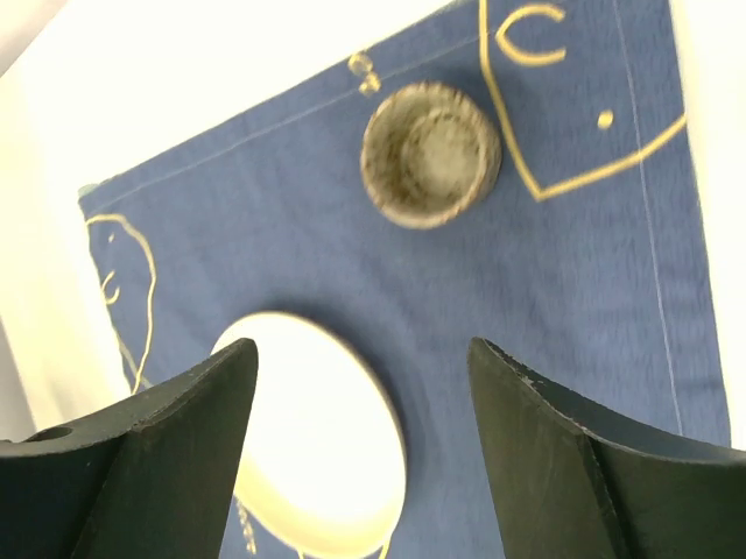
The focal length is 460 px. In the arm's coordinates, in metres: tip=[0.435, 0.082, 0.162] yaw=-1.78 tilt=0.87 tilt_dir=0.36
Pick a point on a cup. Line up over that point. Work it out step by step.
Cup: at (431, 155)
Spot straight below the gripper: (494, 283)
Gap right in the image ≈ -0.039 m
Gap up in the image ≈ 0.073 m
Image right, in the arm's axes = (cos(yaw), sin(yaw)) = (cos(-1.78), sin(-1.78)) = (-0.208, -0.978)
Image up, in the arm's axes = (-sin(yaw), cos(yaw)) = (0.978, -0.208)
Move = gap right * image right + gap up * image up = -0.039 * (-0.208, -0.978) + 0.073 * (0.978, -0.208) = (0.080, 0.023) m
Target = tip + move = (0.435, 0.082) + (0.080, 0.023) = (0.515, 0.105) m
Length of the move = sqrt(0.080^2 + 0.023^2) = 0.083 m
Lined up already (within 0.02 m)? 0.083 >= 0.02, so no
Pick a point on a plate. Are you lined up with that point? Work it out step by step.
Plate: at (319, 455)
Spot straight below the gripper: (494, 283)
Gap right in the image ≈ -0.135 m
Gap up in the image ≈ -0.157 m
Image right, in the arm's axes = (cos(yaw), sin(yaw)) = (cos(-1.78), sin(-1.78)) = (-0.208, -0.978)
Image up, in the arm's axes = (-sin(yaw), cos(yaw)) = (0.978, -0.208)
Move = gap right * image right + gap up * image up = -0.135 * (-0.208, -0.978) + (-0.157) * (0.978, -0.208) = (-0.125, 0.165) m
Target = tip + move = (0.435, 0.082) + (-0.125, 0.165) = (0.310, 0.247) m
Length of the move = sqrt((-0.125)^2 + 0.165^2) = 0.207 m
Lined up (within 0.02 m)? 0.207 >= 0.02, so no
